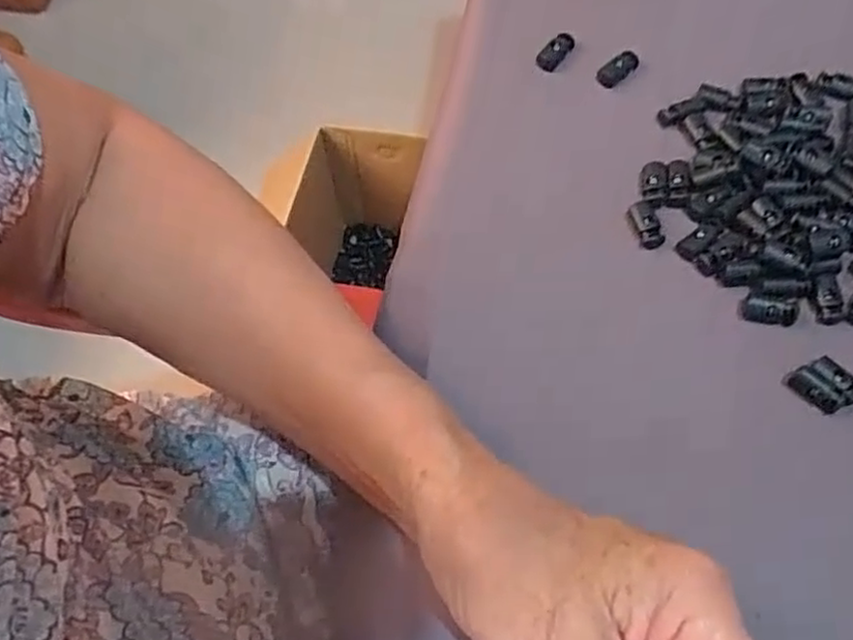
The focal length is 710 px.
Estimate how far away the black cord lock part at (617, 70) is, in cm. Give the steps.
Opposite edges: (599, 85), (636, 54)
Real size: about 2.4 cm
Apparent size = sqrt((636 - 599)^2 + (85 - 54)^2) = 48 px
Distance = focal length * real size / apparent size = 710 * 2.4 / 48 = 35.5 cm
